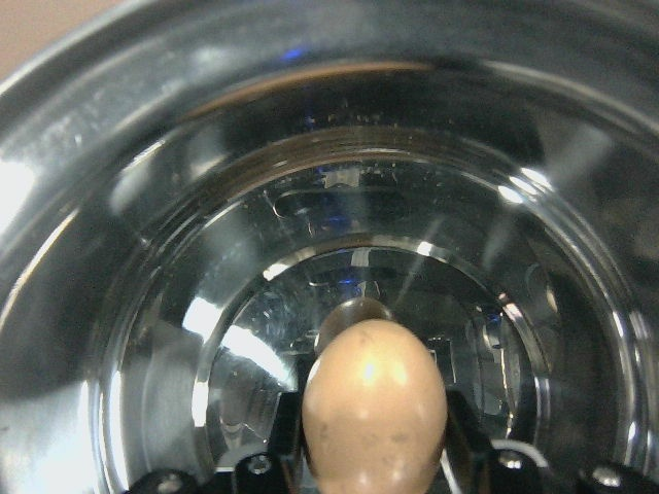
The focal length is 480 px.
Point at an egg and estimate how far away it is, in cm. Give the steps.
Pixel: (373, 404)
Edge pixels: (303, 407), (446, 407)
Size in the image = 446 - 303 = 143 px
Actual size ≈ 3.9 cm
Depth = focal length * actual size / size in the image = 480 * 3.9 / 143 = 13.1 cm
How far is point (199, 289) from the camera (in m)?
0.171
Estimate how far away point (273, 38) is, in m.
0.095
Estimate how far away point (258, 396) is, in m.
0.180
